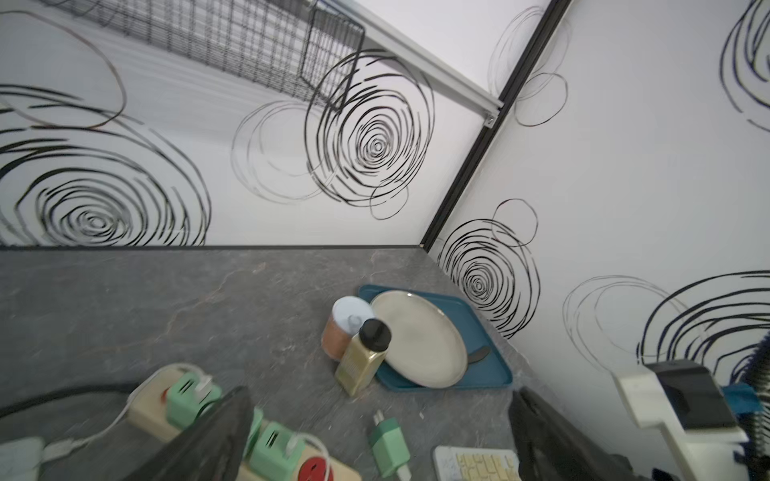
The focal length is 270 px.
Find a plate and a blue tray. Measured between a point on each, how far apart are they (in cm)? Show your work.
Plate: pixel (426, 354), depth ≈ 49.2 cm
Blue tray: pixel (487, 373), depth ≈ 53.1 cm
Offset across the image ≈ 13.7 cm
Depth offset = 53.1 − 49.2 = 3.9 cm
Straight-line distance = √(offset across the image² + depth offset²) = √(13.7² + 3.9²) = 14.2 cm
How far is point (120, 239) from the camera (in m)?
0.449
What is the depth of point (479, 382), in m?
0.502
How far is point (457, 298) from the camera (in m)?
0.677
